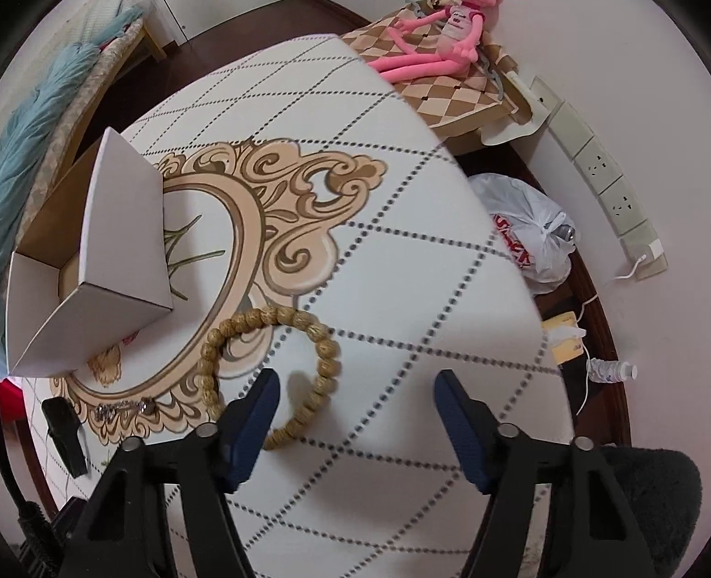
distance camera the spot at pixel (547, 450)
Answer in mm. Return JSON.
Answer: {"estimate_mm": 61}
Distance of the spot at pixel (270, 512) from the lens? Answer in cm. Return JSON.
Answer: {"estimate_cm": 11.6}
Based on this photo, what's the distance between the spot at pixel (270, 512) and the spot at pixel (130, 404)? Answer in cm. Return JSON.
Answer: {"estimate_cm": 12.1}
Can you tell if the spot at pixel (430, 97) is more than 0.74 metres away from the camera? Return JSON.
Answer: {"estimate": false}
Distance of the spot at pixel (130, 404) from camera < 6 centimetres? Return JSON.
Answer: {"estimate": false}
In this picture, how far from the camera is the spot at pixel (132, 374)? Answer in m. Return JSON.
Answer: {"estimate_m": 0.142}
